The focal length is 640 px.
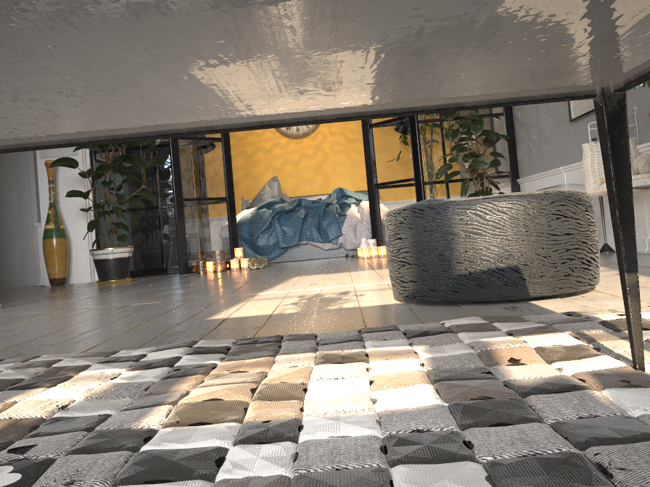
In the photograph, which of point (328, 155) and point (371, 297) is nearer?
point (371, 297)

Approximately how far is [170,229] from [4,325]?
11.1 feet

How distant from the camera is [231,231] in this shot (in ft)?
19.5

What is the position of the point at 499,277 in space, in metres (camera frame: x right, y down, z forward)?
(0.53, 0.10, 1.99)

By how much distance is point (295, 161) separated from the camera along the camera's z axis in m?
8.64

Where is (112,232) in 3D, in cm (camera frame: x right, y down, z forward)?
(-187, -9, 561)

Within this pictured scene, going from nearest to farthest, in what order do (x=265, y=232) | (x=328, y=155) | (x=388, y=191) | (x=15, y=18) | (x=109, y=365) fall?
(x=15, y=18) < (x=109, y=365) < (x=388, y=191) < (x=265, y=232) < (x=328, y=155)

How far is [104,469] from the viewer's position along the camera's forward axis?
77 centimetres

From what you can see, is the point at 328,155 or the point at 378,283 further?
the point at 328,155

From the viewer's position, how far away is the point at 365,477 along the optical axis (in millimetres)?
673

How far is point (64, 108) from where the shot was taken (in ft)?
2.58

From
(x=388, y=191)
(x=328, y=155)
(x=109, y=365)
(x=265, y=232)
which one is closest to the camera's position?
(x=109, y=365)

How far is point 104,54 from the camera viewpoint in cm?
58

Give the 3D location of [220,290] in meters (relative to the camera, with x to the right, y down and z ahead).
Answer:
(-0.58, 0.26, 3.57)

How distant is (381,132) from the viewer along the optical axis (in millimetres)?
5823

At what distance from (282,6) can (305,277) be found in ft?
11.6

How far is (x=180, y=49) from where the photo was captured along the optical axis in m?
0.59

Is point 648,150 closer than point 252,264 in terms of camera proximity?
Yes

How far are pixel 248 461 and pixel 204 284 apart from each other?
3500 millimetres

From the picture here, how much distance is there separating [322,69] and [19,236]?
6.32 m

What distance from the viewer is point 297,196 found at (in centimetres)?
865

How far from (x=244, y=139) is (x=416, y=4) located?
8.30 meters

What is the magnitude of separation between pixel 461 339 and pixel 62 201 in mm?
5279
